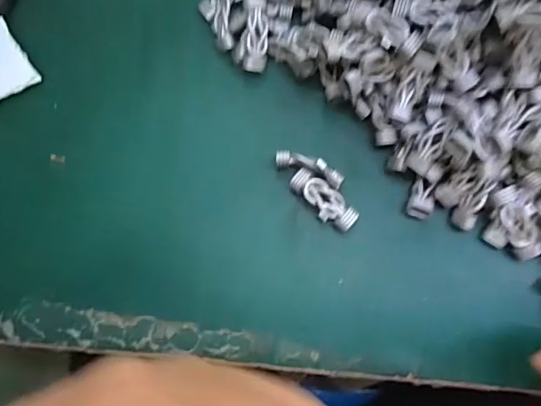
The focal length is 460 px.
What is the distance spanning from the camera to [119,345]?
0.897ft

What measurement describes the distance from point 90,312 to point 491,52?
0.274m

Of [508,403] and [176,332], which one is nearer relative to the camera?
[176,332]

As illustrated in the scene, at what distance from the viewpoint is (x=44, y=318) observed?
27.7 cm

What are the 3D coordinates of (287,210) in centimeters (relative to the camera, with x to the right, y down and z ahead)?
(1.1, 0.4, 28.6)

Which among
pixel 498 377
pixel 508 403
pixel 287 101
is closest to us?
pixel 498 377

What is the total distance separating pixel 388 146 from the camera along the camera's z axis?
28.6 cm

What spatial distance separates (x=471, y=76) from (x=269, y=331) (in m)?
0.189

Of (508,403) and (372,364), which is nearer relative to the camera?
(372,364)

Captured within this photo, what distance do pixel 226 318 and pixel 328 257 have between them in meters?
0.069

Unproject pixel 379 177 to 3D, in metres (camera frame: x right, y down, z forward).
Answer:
(0.070, -0.016, 0.285)

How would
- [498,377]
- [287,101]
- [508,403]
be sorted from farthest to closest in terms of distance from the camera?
[508,403], [287,101], [498,377]

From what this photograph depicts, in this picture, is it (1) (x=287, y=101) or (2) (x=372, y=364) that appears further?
(1) (x=287, y=101)

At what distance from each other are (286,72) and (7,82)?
17.6cm

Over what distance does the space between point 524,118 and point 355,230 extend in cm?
11.6

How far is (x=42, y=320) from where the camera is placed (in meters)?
0.277

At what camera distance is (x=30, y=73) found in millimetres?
299

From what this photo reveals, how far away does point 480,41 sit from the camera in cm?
25.3

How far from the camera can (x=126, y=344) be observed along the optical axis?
0.273m

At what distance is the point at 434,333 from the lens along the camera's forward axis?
26.7 centimetres

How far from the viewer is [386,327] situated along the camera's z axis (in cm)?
27.0

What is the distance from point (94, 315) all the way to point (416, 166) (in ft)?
0.675

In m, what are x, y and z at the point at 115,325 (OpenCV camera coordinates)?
(-0.087, 0.069, 0.276)
